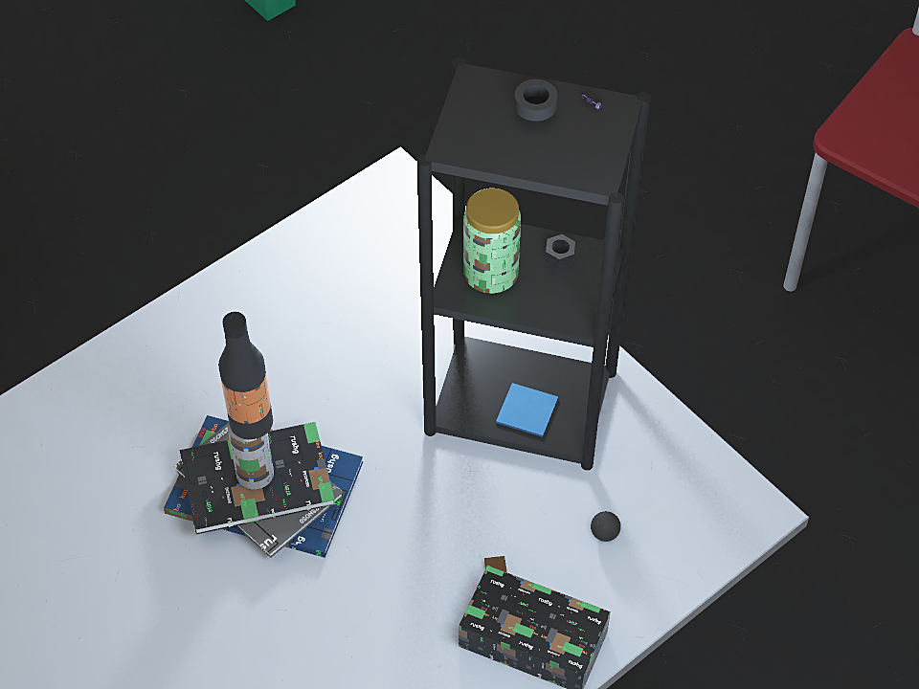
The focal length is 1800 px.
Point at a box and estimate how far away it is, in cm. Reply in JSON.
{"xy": [533, 629], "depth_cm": 240.4}
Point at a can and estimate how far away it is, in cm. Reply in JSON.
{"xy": [252, 460], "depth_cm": 249.0}
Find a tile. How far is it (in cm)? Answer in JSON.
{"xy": [526, 410], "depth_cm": 265.8}
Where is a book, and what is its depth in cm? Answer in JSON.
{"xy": [275, 500], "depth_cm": 254.7}
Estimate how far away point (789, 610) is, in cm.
341.9
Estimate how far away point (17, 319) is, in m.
3.820
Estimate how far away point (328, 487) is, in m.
2.559
